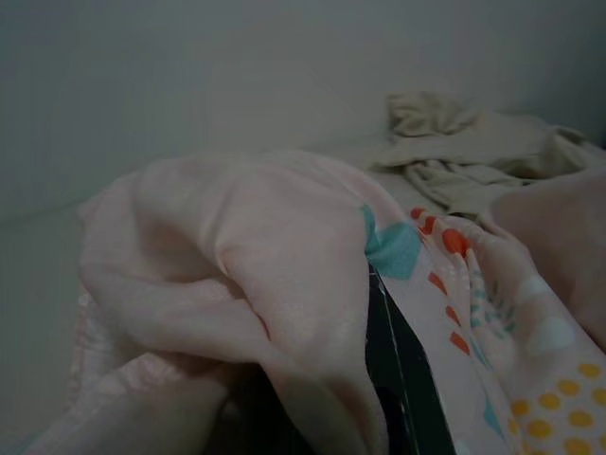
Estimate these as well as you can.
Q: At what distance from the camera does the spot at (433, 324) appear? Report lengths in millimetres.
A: Approximately 103 mm
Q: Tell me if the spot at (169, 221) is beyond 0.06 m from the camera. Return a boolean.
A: True
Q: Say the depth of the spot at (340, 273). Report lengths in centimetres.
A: Approximately 7.1 cm
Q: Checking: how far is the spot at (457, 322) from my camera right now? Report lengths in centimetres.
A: Approximately 11.1 cm
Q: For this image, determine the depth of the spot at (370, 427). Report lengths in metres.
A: Approximately 0.059 m
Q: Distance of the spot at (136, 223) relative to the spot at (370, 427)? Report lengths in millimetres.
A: Approximately 82 mm
